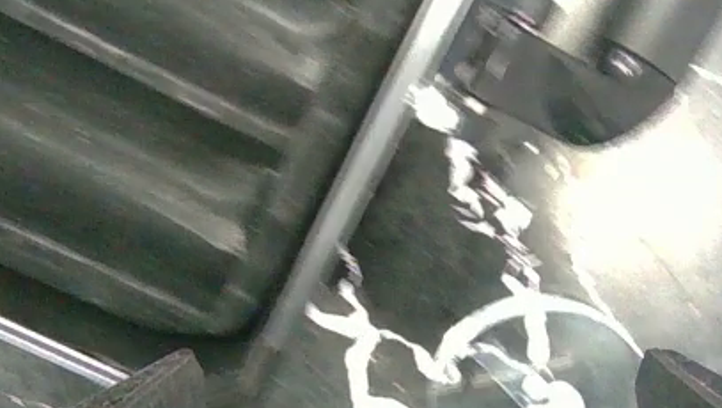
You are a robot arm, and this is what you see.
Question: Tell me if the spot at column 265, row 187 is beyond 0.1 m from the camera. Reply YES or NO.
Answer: YES

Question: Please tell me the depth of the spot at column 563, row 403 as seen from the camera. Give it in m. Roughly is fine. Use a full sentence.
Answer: In camera coordinates, the spot at column 563, row 403 has a depth of 0.22 m.

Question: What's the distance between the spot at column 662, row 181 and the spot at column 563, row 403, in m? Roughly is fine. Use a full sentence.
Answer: Going straight from the spot at column 662, row 181 to the spot at column 563, row 403 covers 0.07 m.

